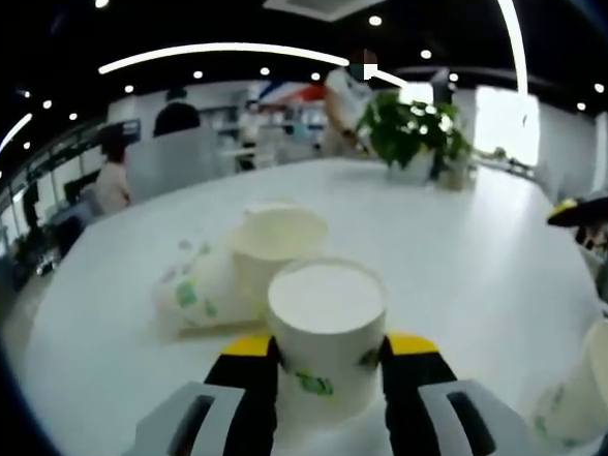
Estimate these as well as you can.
Operator: distance point x=318, y=307 and the upright paper cup @ x=327, y=318
No need to be exact. Reply in plain English.
Robot: My estimate is 7 millimeters.
Operator: distance point x=503, y=308 and point x=484, y=359
No need to be exact. Reply in plain English.
Robot: My estimate is 79 millimeters.
Operator: distance point x=398, y=241 and point x=244, y=131
No need to be exact. Reply in plain English.
Robot: My estimate is 4153 millimeters.
